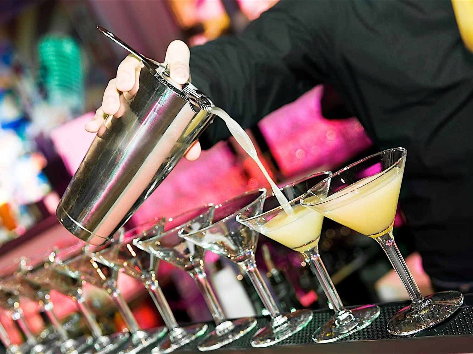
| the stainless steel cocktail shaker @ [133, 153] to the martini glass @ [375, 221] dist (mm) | 237 |
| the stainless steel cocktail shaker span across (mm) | 77 |
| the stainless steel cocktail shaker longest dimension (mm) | 179 |
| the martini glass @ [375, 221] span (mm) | 155 |
